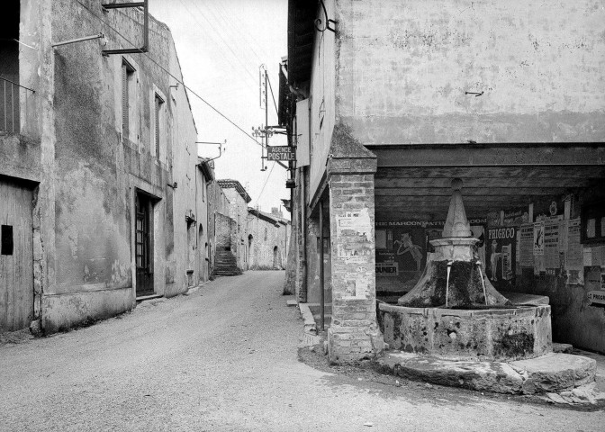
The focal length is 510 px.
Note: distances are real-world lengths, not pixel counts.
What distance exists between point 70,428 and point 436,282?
15.5 ft

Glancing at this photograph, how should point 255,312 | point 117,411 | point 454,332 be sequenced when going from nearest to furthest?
point 117,411
point 454,332
point 255,312

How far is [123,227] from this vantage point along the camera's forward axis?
1101 centimetres

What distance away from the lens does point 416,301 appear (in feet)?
22.2

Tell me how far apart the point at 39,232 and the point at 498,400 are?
725cm

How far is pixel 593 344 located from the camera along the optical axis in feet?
24.5

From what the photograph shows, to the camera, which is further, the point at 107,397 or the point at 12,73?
the point at 12,73

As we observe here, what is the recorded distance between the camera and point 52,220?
853 cm

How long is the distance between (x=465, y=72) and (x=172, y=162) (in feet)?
36.5

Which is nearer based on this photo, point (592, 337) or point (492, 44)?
point (492, 44)

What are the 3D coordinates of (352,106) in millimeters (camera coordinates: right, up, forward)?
(623, 1364, 6305)

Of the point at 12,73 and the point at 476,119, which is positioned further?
the point at 12,73

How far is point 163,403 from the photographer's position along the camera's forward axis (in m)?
4.50

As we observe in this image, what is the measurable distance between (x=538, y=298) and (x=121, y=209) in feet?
27.3

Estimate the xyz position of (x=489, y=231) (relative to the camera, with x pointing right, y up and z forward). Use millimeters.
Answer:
(3866, -326, 10461)

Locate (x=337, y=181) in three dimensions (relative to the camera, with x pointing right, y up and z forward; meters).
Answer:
(0.43, 0.43, 6.20)

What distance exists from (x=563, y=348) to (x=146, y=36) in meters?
9.06

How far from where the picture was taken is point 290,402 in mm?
4578

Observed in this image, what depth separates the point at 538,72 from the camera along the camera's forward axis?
6234 mm

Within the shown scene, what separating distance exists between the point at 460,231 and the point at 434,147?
1330 millimetres

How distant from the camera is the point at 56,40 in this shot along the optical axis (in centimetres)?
871

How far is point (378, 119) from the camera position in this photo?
631 cm

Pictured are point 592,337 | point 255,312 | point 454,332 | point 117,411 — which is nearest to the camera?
point 117,411
